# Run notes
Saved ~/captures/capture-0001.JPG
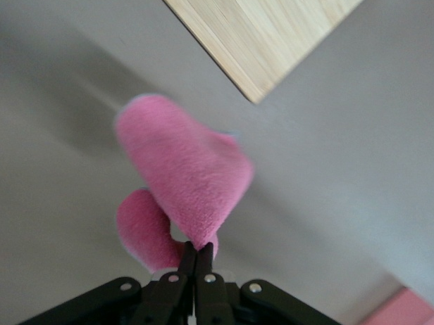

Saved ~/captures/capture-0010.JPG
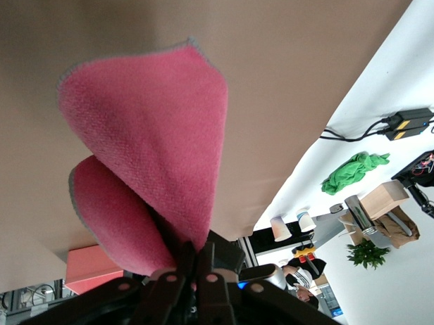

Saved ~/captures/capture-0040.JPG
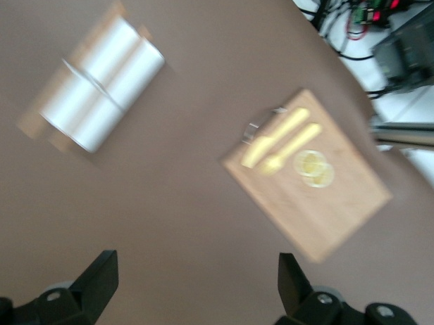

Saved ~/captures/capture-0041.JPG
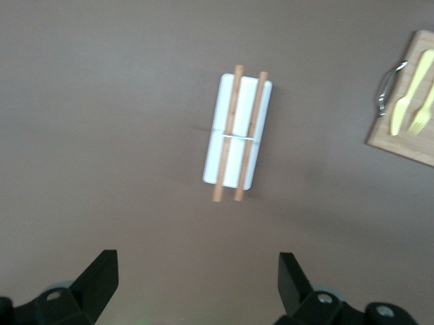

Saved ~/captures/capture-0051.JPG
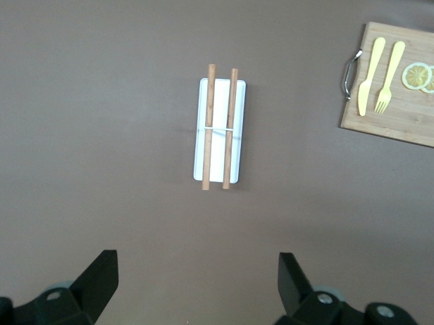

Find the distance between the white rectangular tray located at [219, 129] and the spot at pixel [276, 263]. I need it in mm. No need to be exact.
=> 360
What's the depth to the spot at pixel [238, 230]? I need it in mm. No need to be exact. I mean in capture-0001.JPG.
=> 523
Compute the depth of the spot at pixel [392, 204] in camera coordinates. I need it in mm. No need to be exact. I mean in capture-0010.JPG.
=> 1234
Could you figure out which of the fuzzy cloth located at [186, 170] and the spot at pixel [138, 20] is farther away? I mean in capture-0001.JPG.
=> spot at pixel [138, 20]
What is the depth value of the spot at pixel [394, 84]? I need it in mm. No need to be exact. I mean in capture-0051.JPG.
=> 610
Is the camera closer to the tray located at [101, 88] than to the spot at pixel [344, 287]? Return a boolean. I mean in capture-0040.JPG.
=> true
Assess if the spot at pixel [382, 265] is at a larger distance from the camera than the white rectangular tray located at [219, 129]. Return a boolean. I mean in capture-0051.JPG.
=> true
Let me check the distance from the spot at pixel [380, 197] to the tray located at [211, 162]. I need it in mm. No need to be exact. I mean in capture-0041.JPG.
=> 385
